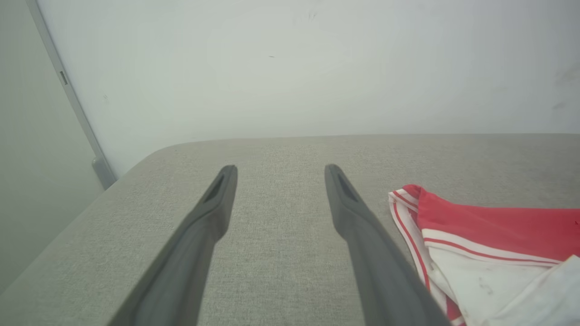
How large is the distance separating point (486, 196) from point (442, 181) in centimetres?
5.5

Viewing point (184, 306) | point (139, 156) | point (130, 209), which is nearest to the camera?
point (184, 306)

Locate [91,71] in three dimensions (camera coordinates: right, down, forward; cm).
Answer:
(-56.6, -24.1, 60.8)

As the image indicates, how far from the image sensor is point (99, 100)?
65.0 cm

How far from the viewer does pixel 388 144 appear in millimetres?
444

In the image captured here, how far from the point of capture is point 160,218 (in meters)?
0.29

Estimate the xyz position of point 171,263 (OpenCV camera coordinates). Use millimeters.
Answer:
(-33, 30, 61)

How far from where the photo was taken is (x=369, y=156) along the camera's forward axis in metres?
0.40

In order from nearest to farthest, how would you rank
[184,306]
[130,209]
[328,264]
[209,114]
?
1. [184,306]
2. [328,264]
3. [130,209]
4. [209,114]

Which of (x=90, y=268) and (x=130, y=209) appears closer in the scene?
(x=90, y=268)

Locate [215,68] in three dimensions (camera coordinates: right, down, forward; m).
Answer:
(-0.203, -0.237, 0.599)

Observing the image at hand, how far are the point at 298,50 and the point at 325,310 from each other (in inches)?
22.00

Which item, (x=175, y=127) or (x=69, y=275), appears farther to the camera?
(x=175, y=127)

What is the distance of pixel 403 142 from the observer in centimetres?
44.9

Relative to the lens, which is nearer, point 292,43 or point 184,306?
point 184,306

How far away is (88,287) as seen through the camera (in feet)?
0.71

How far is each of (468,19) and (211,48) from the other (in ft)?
2.13

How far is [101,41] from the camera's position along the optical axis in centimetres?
56.8

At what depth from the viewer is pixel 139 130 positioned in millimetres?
696

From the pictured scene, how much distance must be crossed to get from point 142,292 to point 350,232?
6.1 cm

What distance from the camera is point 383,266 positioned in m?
0.06

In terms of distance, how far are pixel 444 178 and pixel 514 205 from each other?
0.282 ft

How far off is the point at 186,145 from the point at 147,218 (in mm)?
259
